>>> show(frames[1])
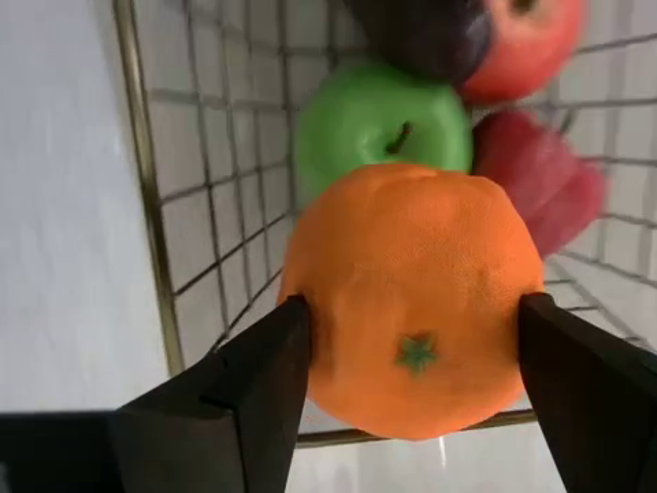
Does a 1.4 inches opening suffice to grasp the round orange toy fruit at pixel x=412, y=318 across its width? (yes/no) no
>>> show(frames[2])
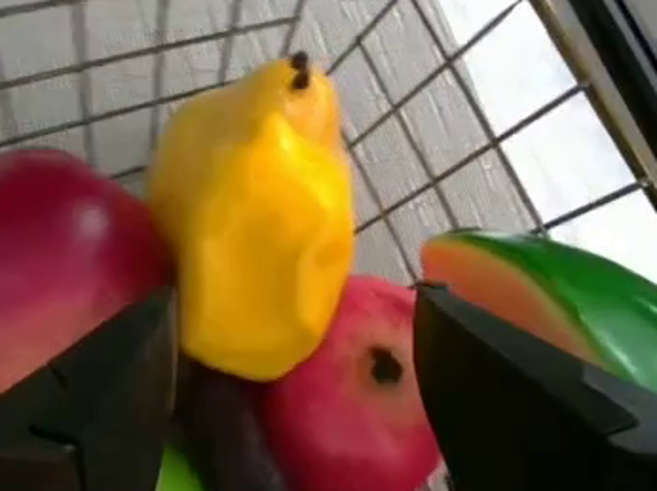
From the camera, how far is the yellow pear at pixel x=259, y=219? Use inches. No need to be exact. 6 inches
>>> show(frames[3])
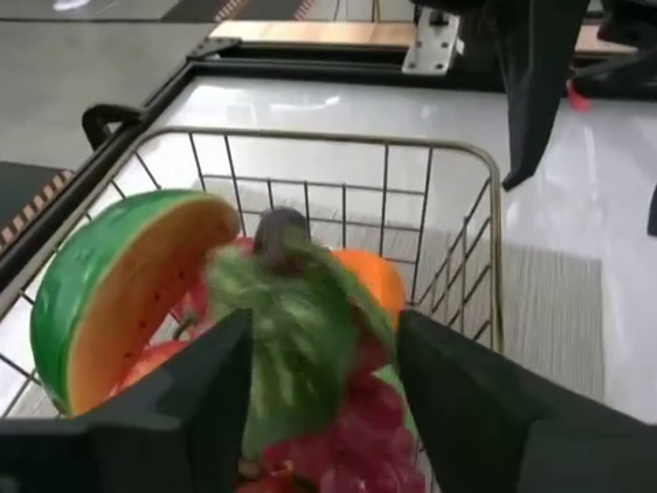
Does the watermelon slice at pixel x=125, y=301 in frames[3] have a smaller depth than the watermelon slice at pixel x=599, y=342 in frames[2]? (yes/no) no
